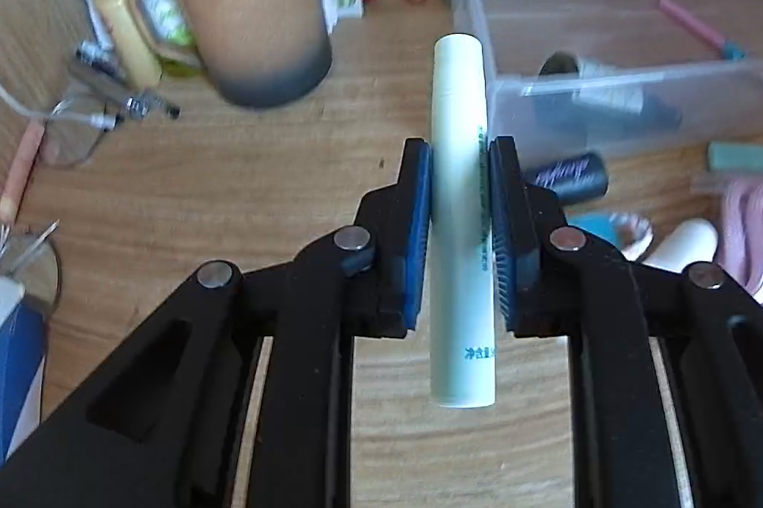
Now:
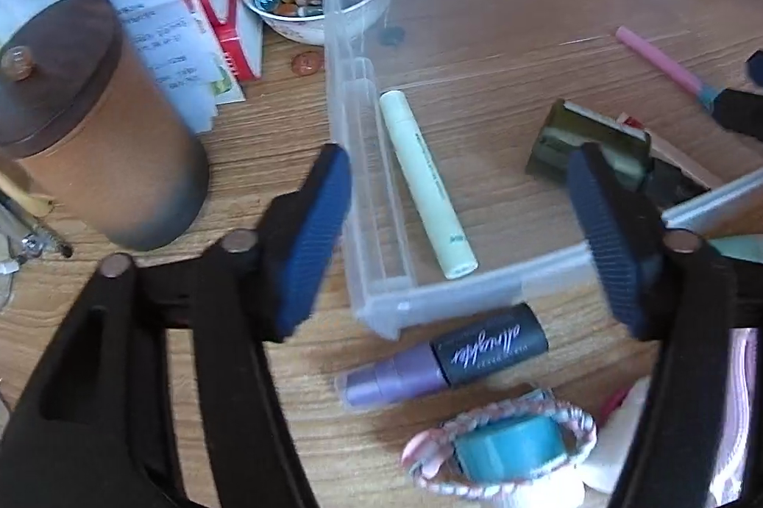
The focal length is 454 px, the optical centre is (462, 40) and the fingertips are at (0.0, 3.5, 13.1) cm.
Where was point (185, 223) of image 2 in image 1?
[306, 89]
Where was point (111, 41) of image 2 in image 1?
out of view
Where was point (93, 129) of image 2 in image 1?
out of view
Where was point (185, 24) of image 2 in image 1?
out of view
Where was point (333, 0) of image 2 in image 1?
out of view
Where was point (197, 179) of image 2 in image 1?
[324, 55]
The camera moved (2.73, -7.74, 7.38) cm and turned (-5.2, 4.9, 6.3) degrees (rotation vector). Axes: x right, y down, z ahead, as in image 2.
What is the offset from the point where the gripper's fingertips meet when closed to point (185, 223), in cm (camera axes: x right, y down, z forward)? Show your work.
Match in image 1: (306, 89)
Lens distortion: too large to triangulate
Depth by eye ≈ 19.1 cm
Right of the camera ≈ -14.5 cm
Down from the camera ≈ 9.6 cm
From the fingertips = (right, down, depth) − fingertips = (-14.5, 9.6, 19.1) − (0.0, 3.5, 13.1) = (-14.5, 6.1, 6.0) cm
Between the fingers? no
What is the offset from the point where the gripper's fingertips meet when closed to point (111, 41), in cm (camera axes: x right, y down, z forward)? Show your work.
Match in image 1: out of view, so can't triangulate
Depth by eye ≈ 14.0 cm
Right of the camera ≈ -13.9 cm
Down from the camera ≈ 0.0 cm
From the fingertips = (right, down, depth) − fingertips = (-13.9, 0.0, 14.0) − (0.0, 3.5, 13.1) = (-13.9, -3.5, 0.9) cm
Between the fingers? no
